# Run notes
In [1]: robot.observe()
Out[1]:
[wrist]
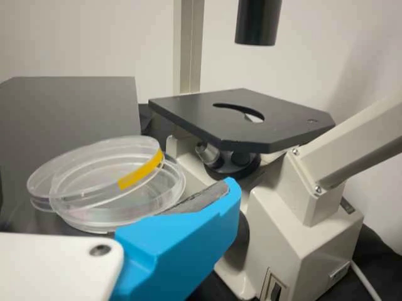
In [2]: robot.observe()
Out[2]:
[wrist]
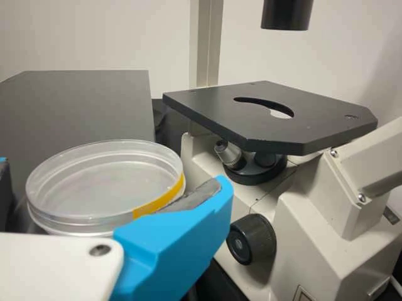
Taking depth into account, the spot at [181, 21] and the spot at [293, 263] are 68 cm apart.
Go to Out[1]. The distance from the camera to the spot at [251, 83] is 61 cm.
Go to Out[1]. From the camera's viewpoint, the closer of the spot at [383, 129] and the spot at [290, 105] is the spot at [383, 129].
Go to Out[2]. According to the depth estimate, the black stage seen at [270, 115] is 27 cm from the camera.
